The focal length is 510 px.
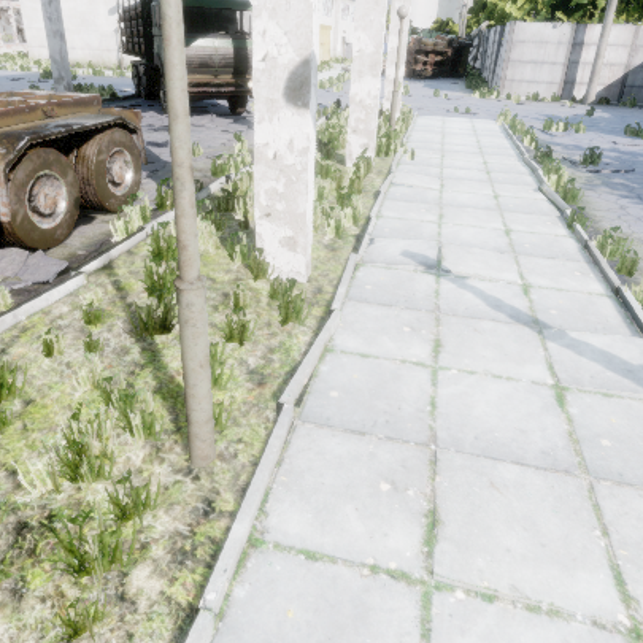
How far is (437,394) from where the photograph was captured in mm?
4223

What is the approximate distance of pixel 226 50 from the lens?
14.9 meters

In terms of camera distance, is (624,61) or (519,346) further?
(624,61)

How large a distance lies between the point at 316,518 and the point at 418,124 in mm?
16211

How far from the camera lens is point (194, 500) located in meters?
3.23

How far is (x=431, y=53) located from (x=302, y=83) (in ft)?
122

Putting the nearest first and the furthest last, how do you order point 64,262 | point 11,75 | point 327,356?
1. point 327,356
2. point 64,262
3. point 11,75

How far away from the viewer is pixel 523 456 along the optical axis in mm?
3680

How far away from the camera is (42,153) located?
5.91 metres

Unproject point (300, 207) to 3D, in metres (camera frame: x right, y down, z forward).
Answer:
(-0.23, -1.26, 5.41)

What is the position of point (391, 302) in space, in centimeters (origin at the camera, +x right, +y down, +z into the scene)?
(76, -23, 556)

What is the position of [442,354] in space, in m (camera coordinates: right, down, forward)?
(1.10, 0.28, 4.72)

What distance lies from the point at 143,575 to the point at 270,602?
0.68m

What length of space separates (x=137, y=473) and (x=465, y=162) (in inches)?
424

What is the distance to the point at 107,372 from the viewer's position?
14.0 ft

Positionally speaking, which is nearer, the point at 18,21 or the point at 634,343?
the point at 634,343

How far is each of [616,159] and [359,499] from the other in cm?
1321

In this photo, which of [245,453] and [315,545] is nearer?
[315,545]

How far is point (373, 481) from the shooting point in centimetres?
343

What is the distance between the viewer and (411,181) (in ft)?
32.4

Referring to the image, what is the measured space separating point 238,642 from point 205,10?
1901cm

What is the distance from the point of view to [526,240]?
291 inches

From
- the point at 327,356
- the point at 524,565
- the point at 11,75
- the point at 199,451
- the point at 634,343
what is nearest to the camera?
the point at 524,565
